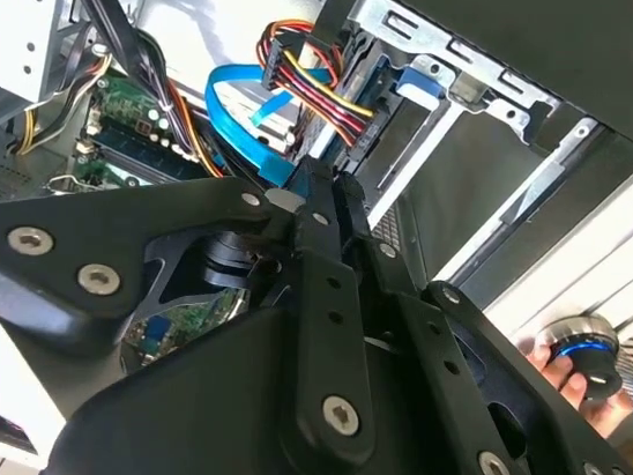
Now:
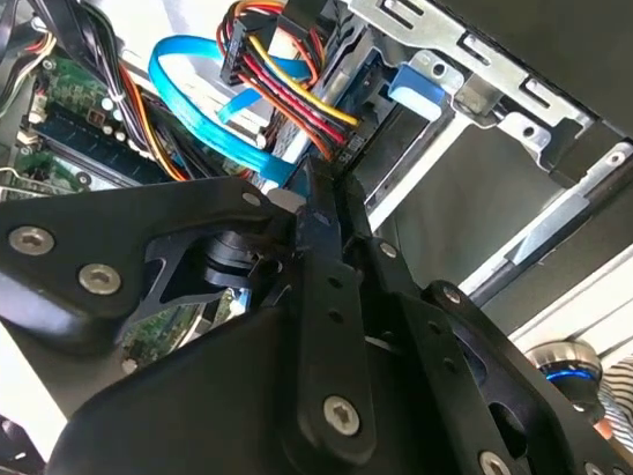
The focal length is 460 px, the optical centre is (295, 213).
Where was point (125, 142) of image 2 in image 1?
[169, 148]
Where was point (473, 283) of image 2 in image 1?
[475, 243]
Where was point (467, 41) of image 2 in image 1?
[453, 45]
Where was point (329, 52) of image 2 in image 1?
[346, 58]
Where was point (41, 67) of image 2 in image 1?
[96, 86]
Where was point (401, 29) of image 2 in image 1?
[401, 40]
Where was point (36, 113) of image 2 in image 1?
[93, 126]
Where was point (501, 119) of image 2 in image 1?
[489, 105]
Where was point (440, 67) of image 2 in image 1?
[436, 67]
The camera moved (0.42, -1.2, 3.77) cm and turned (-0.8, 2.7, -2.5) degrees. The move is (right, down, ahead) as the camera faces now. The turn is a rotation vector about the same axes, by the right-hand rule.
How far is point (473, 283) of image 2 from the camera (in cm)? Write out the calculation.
Same point in image 1: (475, 243)
Lens distortion: small
Without the rotation = (475, 243) rotated by (0.8, -2.7, 2.5) degrees = (449, 243)
Parallax in y = 243 − 283 = -40 px
Pixels from centre = 243 − 213 = 30 px
Depth = (focal length × move down − pixels from centre × move ahead) / parallax = (460 × (-1.2) − 30 × 3.77) / (-40) = (-552 − 113.1) / (-40) = -665.1 / (-40) = 16.6 cm
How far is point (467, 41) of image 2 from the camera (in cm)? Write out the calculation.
Same point in image 1: (453, 45)
Lens distortion: small
Without the rotation = (453, 45) rotated by (0.8, -2.7, 2.5) degrees = (437, 47)
Parallax in x = 437 − 467 = -30 px
Pixels from centre = 437 − 295 = 142 px
Depth = (focal length × move right − pixels from centre × move ahead) / parallax = (460 × 0.42 − 142 × 3.77) / (-30) = (193.2 − 535.34) / (-30) = -342.14 / (-30) = 11.4 cm
